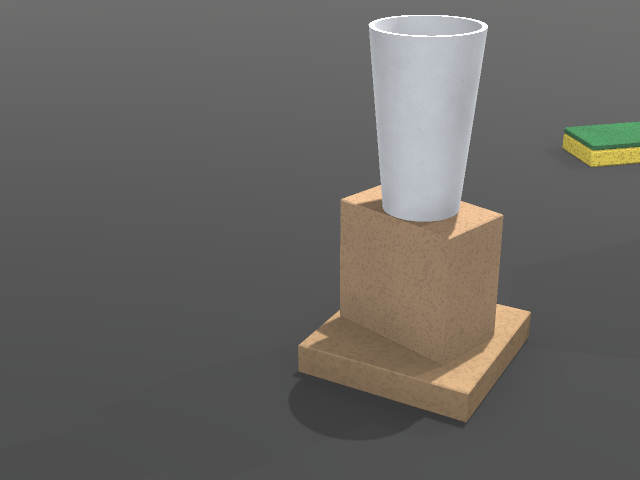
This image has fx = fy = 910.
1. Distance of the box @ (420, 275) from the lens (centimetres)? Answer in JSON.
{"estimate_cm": 53.6}
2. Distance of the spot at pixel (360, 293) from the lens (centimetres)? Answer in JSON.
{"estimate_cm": 58.0}
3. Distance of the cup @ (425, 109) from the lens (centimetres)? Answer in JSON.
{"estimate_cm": 50.0}
